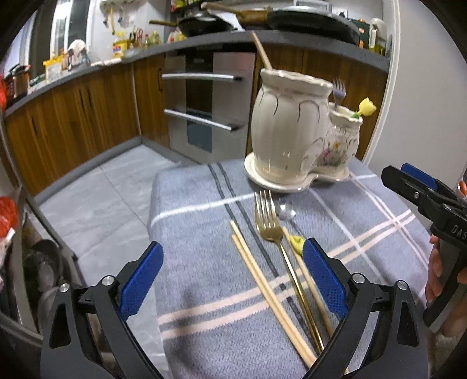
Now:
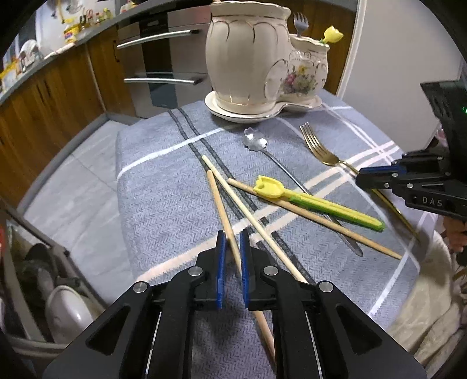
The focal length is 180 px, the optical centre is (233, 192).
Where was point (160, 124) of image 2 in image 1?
[200, 178]
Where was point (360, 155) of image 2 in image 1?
[376, 228]
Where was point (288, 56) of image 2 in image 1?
[326, 133]
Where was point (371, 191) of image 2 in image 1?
[380, 264]
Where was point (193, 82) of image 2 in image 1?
[230, 129]
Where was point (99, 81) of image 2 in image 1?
[140, 104]
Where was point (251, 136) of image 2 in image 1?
[283, 206]
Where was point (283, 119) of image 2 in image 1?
[313, 190]
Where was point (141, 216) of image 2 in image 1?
[175, 264]
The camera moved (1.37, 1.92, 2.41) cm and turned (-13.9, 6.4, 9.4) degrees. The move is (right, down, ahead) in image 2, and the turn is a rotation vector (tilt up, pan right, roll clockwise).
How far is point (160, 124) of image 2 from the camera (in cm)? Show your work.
Match in image 1: (200, 178)
Lens distortion: too large to triangulate
Estimated depth ≈ 21.5 cm
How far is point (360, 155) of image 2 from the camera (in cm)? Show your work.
Match in image 1: (376, 228)
Lens distortion: too large to triangulate
Estimated depth ≈ 20.1 cm
